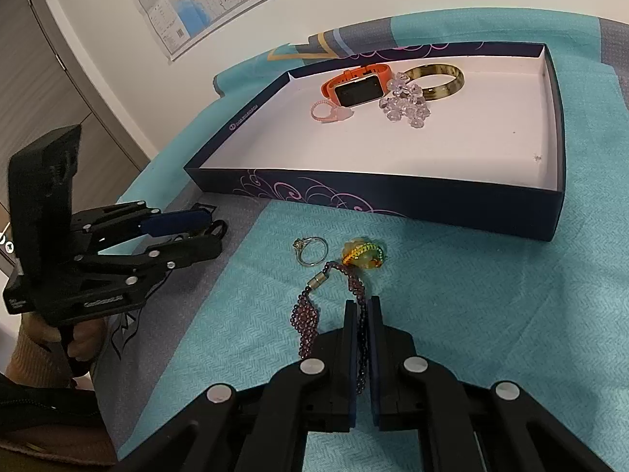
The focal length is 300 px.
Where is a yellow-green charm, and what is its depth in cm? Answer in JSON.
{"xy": [364, 257], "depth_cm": 13.9}
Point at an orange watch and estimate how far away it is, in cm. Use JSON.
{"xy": [356, 90], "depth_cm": 24.2}
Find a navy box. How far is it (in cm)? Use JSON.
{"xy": [405, 211], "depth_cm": 14.9}
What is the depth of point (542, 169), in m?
0.14
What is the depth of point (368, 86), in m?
0.24
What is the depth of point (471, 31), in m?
0.26
